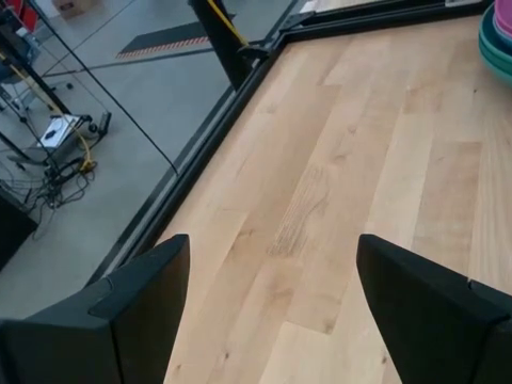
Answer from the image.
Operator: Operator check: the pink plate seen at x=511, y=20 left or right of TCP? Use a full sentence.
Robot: The pink plate seen at x=511, y=20 lies to the gripper's right.
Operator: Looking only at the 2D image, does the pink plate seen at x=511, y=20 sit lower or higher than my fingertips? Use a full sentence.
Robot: The pink plate seen at x=511, y=20 is higher in the 2D image.
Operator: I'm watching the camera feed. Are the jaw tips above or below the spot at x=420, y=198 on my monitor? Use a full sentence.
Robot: In the photo, the jaw tips are below the spot at x=420, y=198.
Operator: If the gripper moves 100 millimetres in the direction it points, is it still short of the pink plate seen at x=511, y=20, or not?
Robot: Yes.
